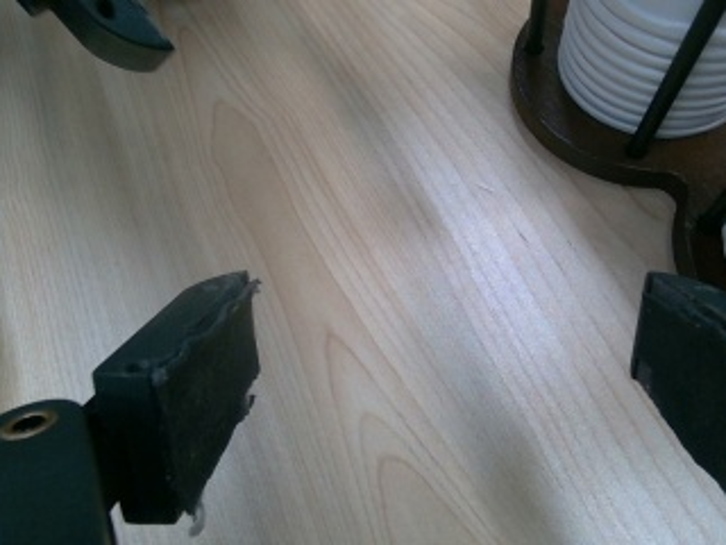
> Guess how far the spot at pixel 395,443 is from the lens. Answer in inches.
approximately 6.2 in
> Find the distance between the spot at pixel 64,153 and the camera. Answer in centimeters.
approximately 23.4 cm
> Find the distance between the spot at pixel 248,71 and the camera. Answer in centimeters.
approximately 23.9 cm
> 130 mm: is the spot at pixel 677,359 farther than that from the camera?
nope
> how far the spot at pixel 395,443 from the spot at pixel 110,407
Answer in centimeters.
approximately 11.1 cm
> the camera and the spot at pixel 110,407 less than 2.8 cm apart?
nope
